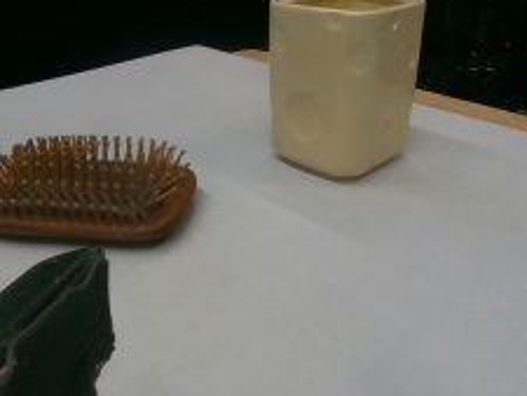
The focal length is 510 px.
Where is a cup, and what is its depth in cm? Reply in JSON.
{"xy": [345, 31], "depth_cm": 29.3}
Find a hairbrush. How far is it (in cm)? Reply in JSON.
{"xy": [87, 188], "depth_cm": 29.8}
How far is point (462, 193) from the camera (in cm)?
33.7
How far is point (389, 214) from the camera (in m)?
0.32
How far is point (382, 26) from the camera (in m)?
0.30
